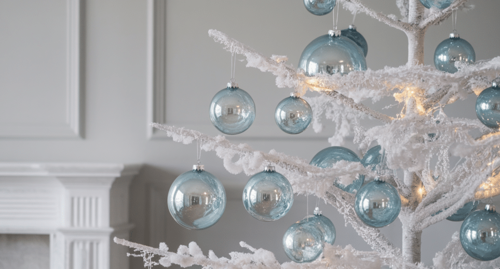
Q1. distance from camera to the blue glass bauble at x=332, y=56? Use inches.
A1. 32.8 inches.

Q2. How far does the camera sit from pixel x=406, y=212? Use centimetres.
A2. 95.4 centimetres.

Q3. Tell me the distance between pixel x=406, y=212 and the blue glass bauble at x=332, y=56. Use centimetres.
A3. 31.7 centimetres.

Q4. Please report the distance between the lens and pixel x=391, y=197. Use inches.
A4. 32.9 inches.

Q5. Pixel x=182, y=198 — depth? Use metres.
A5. 0.854 metres.

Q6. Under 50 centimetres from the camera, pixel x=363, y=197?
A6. No.

